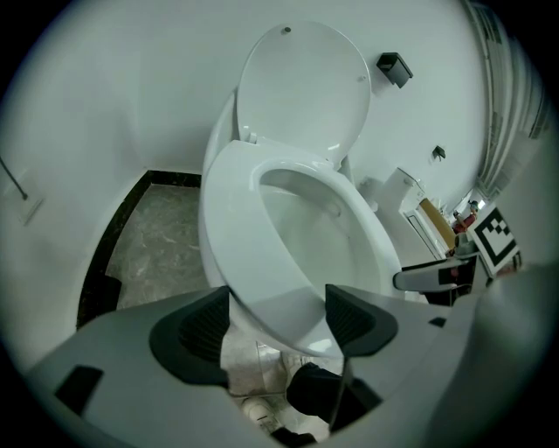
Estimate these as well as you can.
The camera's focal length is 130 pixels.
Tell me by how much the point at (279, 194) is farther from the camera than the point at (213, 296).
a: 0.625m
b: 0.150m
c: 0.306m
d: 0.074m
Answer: c
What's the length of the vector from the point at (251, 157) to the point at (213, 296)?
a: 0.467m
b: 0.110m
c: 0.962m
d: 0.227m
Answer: d
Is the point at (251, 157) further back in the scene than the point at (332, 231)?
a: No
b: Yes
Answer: a
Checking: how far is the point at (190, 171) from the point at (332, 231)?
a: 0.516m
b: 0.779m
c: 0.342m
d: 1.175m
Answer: b
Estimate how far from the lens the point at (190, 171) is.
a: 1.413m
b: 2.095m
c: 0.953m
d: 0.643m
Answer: d
